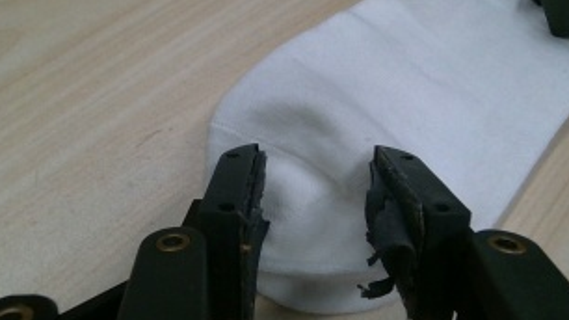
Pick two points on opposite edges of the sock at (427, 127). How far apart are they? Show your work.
Real size: about 8.3 cm
Endpoints: (341, 14), (498, 220)
Size in pixels = sqrt((498 - 341)^2 + (220 - 14)^2) = 259 px
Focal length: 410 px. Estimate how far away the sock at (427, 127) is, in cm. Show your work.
Depth = focal length * real size / size in pixels = 410 * 8.3 / 259 = 13.1 cm
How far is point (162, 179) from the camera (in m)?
0.116
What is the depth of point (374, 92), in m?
0.124
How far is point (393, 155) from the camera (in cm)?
9.4
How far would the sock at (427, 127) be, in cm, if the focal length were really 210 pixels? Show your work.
Depth = focal length * real size / size in pixels = 210 * 8.3 / 259 = 6.7 cm
